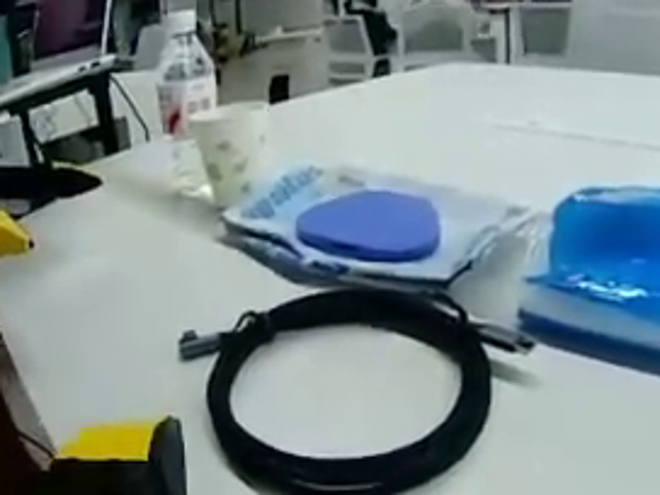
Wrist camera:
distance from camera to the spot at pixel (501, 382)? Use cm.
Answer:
It's 16.6 centimeters away.
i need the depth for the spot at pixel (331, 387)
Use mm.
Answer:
Roughly 181 millimeters from the viewpoint.
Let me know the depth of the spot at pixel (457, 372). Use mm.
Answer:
Its depth is about 175 millimeters.
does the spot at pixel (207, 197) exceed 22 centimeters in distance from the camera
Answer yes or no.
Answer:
Yes.
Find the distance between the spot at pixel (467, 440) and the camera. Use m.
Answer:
0.143 meters.
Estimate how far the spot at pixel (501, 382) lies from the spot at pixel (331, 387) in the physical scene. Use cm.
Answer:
Close to 6.0 centimeters.
